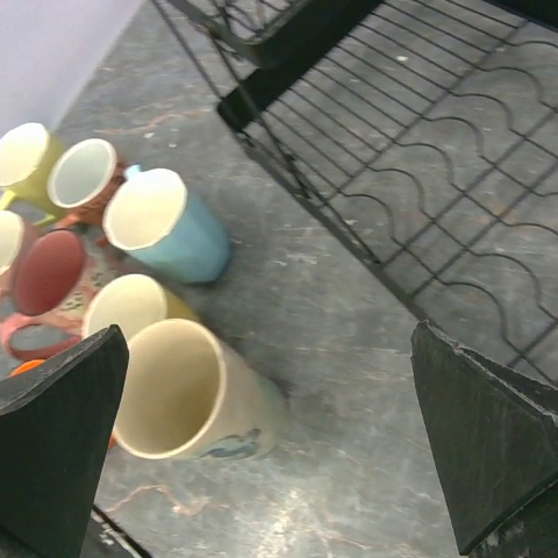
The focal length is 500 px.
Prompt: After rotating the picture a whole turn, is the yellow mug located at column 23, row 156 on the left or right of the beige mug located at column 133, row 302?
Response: Left

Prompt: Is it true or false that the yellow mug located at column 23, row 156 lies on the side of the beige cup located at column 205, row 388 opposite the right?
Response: True

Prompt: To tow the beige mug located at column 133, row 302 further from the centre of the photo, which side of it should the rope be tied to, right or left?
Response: Left

